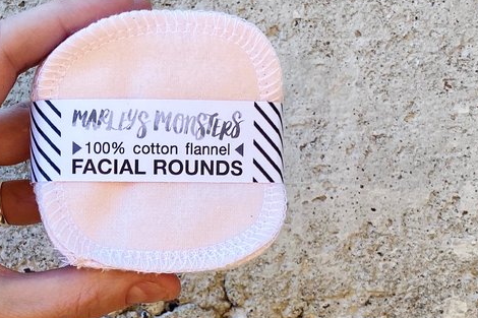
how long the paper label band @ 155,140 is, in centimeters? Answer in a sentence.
The longest visible dimension of the paper label band @ 155,140 is 7.2 cm.
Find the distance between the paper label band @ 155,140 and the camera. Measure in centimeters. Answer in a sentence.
The paper label band @ 155,140 has a depth from the camera of 34.0 cm.
